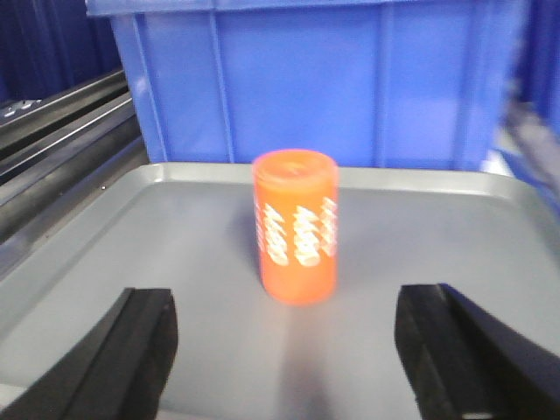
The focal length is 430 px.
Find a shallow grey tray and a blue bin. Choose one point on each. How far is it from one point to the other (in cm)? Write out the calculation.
Shallow grey tray: pixel (176, 227), depth ≈ 34.8 cm
Blue bin: pixel (350, 80), depth ≈ 36.0 cm
Gap across the image ≈ 18.6 cm
Depth gap = 36.0 - 34.8 = 1.2 cm
Distance = sqrt(gap across the image^2 + depth gap^2) = sqrt(18.6^2 + 1.2^2) = 18.6 cm
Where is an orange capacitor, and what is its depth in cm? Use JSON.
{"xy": [296, 227], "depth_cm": 23.7}
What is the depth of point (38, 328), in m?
0.258
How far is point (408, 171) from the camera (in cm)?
37.6
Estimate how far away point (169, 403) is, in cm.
21.1
